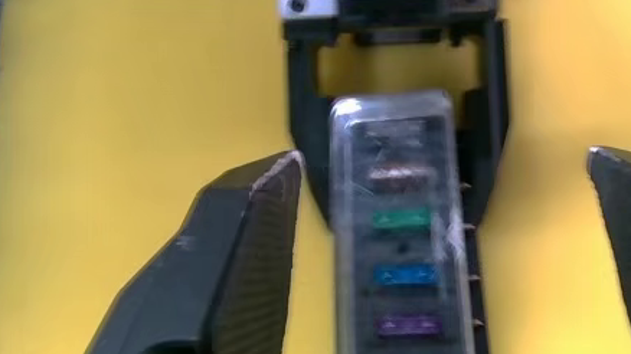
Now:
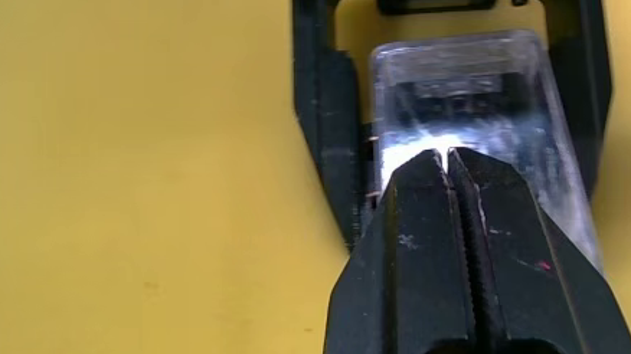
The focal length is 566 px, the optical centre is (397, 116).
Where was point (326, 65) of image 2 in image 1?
[310, 101]
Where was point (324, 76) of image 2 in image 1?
[305, 107]
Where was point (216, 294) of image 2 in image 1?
hidden
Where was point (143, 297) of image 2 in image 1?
hidden
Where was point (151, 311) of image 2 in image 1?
hidden
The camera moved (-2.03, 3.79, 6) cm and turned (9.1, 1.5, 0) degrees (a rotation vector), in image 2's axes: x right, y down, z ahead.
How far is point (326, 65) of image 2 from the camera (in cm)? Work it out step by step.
Match in image 1: (310, 101)
Lens distortion: small
With the camera's turn undone = (310, 101) rotated by (-9.1, -1.5, 0) degrees = (294, 191)
Disparity in y = 191 - 65 = 126 px
Pixels from centre = 191 - 116 = 75 px
Depth = (focal length * move down - pixels from centre * move ahead) / disparity = (566 * 3.79 - 75 * 6) / 126 = (2145.14 - 450) / 126 = 1695.14 / 126 = 13.5 cm
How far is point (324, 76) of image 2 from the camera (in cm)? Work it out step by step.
Match in image 1: (305, 107)
Lens distortion: small
With the camera's turn undone = (305, 107) rotated by (-9.1, -1.5, 0) degrees = (289, 198)
Disparity in y = 198 - 76 = 122 px
Pixels from centre = 198 - 116 = 82 px
Depth = (focal length * move down - pixels from centre * move ahead) / disparity = (566 * 3.79 - 82 * 6) / 122 = (2145.14 - 492) / 122 = 1653.14 / 122 = 13.6 cm
